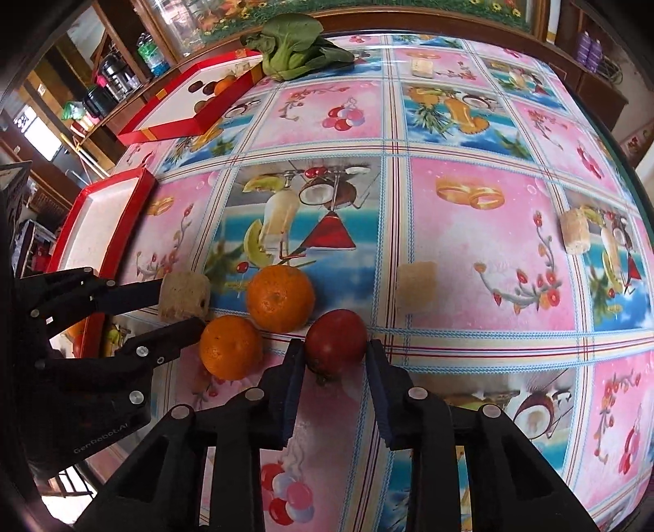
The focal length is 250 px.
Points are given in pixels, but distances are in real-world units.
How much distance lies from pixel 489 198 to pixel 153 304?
249 mm

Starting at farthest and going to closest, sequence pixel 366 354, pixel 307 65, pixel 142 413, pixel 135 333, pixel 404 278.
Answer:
1. pixel 307 65
2. pixel 135 333
3. pixel 404 278
4. pixel 366 354
5. pixel 142 413

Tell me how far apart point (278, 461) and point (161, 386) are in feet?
0.338

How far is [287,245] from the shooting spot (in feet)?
0.532

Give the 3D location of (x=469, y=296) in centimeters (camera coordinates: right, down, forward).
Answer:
(7.8, 0.9, 13.1)

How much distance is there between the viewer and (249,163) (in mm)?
199

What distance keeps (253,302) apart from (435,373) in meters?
0.103

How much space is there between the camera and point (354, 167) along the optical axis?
0.576 ft

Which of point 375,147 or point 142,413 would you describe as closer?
point 142,413

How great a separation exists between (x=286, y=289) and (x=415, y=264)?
76mm

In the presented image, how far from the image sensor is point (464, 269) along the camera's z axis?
13.6 centimetres

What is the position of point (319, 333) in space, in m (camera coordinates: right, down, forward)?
(-0.006, 0.024, 0.113)

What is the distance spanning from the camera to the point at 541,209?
138 millimetres

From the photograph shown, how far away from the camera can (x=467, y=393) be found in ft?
0.369

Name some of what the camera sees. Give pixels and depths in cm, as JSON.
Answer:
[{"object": "red fruit", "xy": [336, 340], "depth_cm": 10.9}]

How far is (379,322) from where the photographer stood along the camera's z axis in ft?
0.443

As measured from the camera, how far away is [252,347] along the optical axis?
121 mm

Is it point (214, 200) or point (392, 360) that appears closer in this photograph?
point (392, 360)
